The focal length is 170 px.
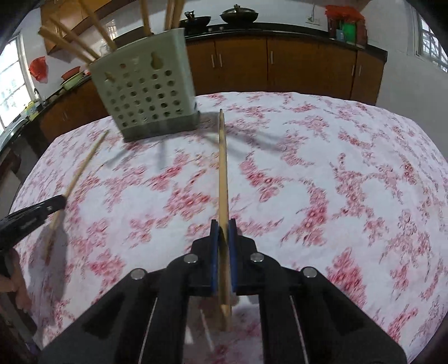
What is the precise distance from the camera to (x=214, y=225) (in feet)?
0.369

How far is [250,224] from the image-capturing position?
134 mm

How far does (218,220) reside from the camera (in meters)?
0.136

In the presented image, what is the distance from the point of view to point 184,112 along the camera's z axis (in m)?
0.216

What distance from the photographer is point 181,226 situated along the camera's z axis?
13.9cm

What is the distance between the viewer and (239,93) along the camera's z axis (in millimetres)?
307

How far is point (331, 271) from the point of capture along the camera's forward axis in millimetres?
97

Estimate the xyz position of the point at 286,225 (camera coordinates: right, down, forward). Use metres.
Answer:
(0.051, 0.034, 0.128)

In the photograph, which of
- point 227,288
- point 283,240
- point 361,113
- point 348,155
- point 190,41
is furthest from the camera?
point 190,41

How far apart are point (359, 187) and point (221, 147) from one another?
6.30 inches

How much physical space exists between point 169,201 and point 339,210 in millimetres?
158

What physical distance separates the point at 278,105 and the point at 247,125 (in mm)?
89

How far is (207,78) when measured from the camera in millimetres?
1169

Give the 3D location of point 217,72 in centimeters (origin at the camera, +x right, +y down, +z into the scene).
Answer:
(-4.7, -84.6, 113.2)

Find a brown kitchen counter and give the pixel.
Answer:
(294, 61)

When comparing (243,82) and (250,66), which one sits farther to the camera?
(243,82)

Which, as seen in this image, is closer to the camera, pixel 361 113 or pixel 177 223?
pixel 177 223
